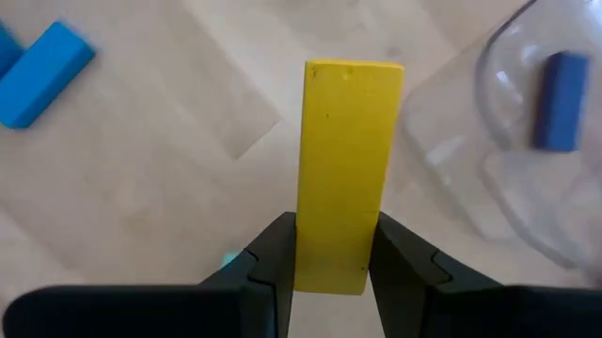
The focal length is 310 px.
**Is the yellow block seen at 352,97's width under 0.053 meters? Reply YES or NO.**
YES

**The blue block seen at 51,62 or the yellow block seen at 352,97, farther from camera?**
blue block

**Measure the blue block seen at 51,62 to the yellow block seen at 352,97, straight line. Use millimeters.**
226

